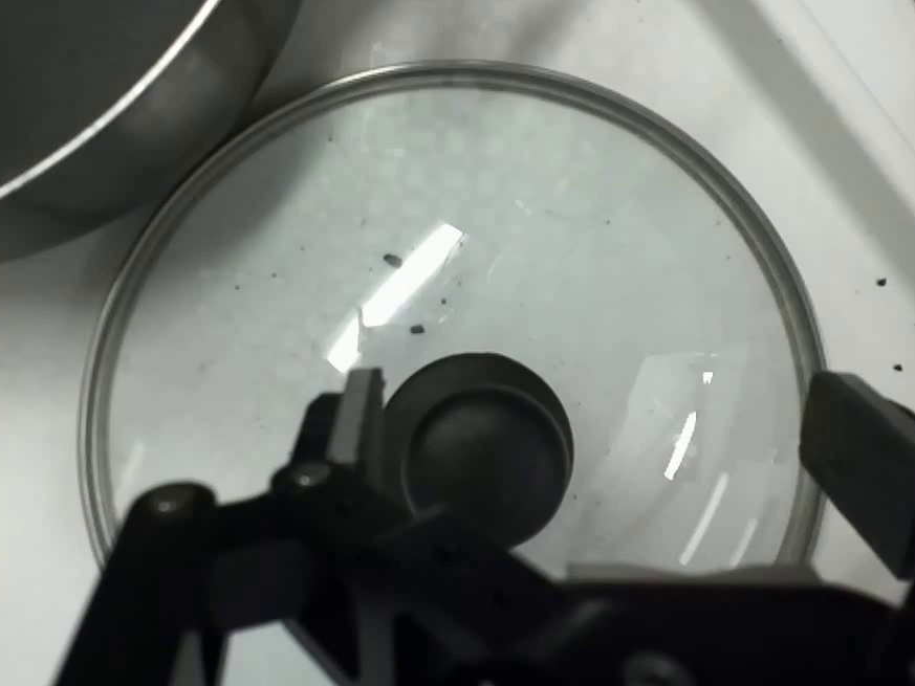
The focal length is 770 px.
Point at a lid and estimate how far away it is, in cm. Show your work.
Location: (465, 213)
Edges: (107, 304), (813, 329)
Size in pixels = sqrt((813 - 107)**2 + (329 - 304)**2) = 706 px
Actual size ~ 24.3 cm
Distance = focal length * actual size / size in pixels = 770 * 24.3 / 706 = 26.5 cm
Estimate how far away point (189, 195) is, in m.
0.263
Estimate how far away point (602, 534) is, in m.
0.273
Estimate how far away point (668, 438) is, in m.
0.273
